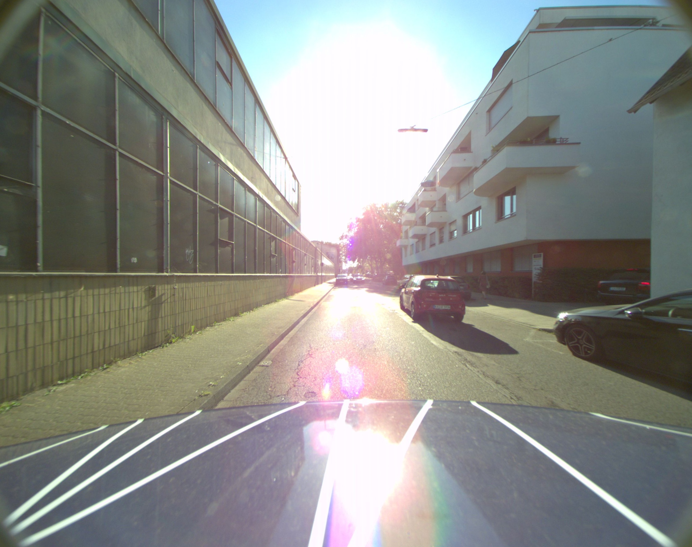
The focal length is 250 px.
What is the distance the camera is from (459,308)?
684 centimetres

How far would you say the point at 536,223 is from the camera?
1192 cm

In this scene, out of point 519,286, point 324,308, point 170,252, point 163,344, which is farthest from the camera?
point 519,286

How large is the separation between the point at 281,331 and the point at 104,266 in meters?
3.96

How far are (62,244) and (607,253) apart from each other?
1920 cm

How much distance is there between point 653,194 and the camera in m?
6.98

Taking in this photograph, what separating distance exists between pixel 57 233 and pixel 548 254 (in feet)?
55.3

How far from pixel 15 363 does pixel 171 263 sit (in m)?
2.78

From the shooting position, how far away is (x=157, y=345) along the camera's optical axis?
4543 millimetres

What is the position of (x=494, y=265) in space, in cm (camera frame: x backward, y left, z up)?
(-1778, -1077, 60)

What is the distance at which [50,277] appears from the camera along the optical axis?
9.86 ft

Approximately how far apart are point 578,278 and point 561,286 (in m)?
0.80

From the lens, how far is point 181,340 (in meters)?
5.22

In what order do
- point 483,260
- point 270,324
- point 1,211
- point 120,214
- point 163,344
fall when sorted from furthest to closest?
point 483,260, point 270,324, point 163,344, point 120,214, point 1,211

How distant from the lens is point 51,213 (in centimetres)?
303

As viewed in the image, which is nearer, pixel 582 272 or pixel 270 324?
pixel 270 324

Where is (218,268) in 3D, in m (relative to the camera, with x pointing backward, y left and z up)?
(-7.02, 3.63, 0.13)

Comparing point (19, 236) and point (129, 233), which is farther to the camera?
point (129, 233)

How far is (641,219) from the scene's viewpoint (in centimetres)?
1168

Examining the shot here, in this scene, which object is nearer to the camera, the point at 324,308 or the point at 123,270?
the point at 123,270

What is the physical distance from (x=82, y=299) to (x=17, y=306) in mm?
636

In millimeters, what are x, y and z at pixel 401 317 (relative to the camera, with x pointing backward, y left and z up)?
(-9947, -2255, -1790)

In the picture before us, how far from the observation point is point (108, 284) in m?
3.74
